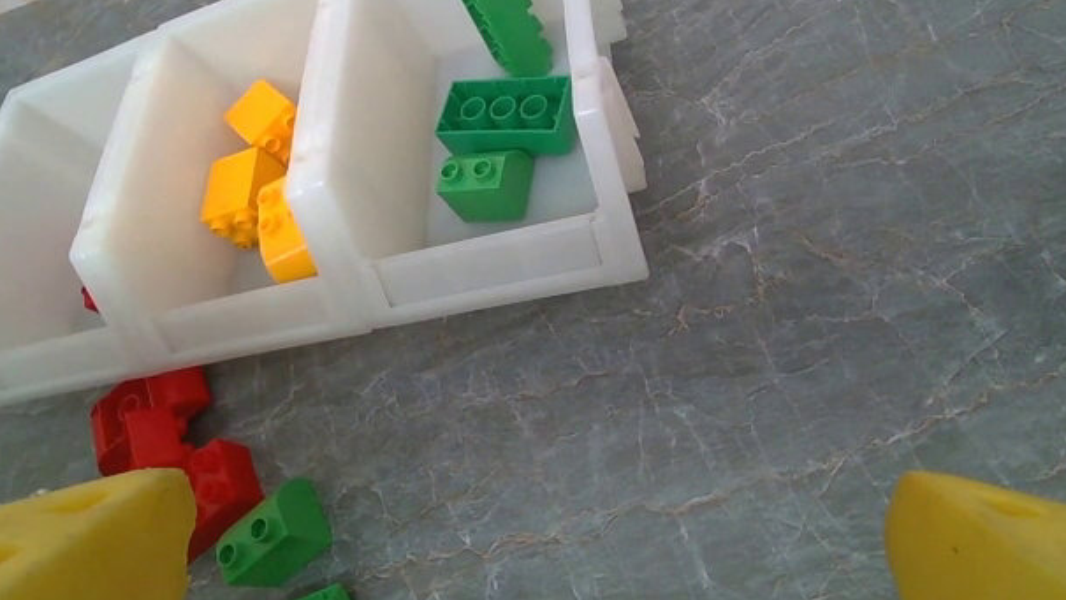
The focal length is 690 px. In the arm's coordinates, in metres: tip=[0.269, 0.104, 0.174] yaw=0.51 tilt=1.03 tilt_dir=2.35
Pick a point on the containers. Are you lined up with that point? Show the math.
Containers: pixel (349, 296)
Where the gripper would land if lowered straight down: (741, 580)
Offset right in the picture ~ -0.136 m
Offset up in the picture ~ 0.107 m
Picture right, in the arm's axes = (cos(yaw), sin(yaw)) = (cos(0.51), sin(0.51)) = (0.873, 0.488)
Picture up, in the arm's axes = (-sin(yaw), cos(yaw)) = (-0.488, 0.873)
Move = offset right * picture right + offset up * picture up = -0.136 * (0.873, 0.488) + 0.107 * (-0.488, 0.873) = (-0.171, 0.027) m
Goal = tip + move = (0.269, 0.104) + (-0.171, 0.027) = (0.098, 0.131) m
Distance to move = sqrt((-0.171)**2 + 0.027**2) = 0.173 m
Lined up (within 0.02 m)? 0.173 >= 0.02, so no
